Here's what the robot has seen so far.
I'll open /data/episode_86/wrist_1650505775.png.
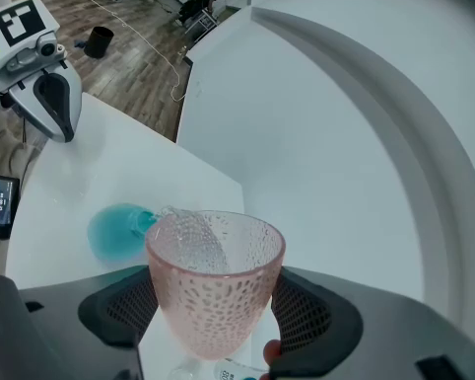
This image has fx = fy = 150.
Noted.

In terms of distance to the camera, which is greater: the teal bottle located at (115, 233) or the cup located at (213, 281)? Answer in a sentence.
Depth comparison of the teal bottle located at (115, 233) and the cup located at (213, 281): the farther is the teal bottle.
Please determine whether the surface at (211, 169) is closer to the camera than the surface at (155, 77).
yes
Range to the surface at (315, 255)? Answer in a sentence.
The surface at (315, 255) sits 44.3 cm from the camera.
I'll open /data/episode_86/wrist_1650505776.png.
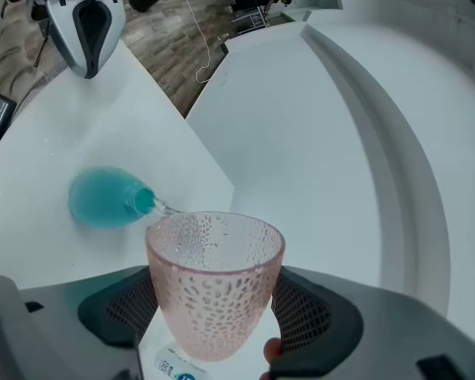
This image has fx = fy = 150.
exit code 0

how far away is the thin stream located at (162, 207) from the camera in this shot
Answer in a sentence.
Along the camera's viewing axis, the thin stream located at (162, 207) is 28.9 cm out.
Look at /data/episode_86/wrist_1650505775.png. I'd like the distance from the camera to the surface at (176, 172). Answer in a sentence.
The z-distance from the camera to the surface at (176, 172) is 36.1 cm.
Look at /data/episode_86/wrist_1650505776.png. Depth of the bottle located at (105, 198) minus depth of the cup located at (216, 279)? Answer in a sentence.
The offset in depth of the bottle located at (105, 198) relative to the cup located at (216, 279) is 6.2 cm.
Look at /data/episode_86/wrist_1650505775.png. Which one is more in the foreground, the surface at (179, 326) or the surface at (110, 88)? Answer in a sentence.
Of the surface at (179, 326) and the surface at (110, 88), nearest the camera position is the surface at (179, 326).
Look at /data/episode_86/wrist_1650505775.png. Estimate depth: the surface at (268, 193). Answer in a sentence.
Seen from the camera, the surface at (268, 193) lies at a depth of 62.3 cm.
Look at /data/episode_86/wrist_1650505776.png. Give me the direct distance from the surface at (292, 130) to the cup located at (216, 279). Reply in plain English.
Straight-line distance, the surface at (292, 130) to the cup located at (216, 279): 86.6 cm.
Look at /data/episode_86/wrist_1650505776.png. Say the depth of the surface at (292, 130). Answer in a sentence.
Measured from the camera, the surface at (292, 130) is 77.8 cm away.
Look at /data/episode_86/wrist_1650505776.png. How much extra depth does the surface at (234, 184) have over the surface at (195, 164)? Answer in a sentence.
Measured from the camera, the surface at (234, 184) sits behind the surface at (195, 164) by 32.4 cm.
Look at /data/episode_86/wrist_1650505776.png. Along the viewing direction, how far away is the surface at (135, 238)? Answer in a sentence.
The surface at (135, 238) has a depth from the camera of 22.8 cm.
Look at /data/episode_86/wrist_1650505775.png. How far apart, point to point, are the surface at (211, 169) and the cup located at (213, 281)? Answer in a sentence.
distance from the surface at (211, 169) to the cup located at (213, 281) is roughly 46.0 cm
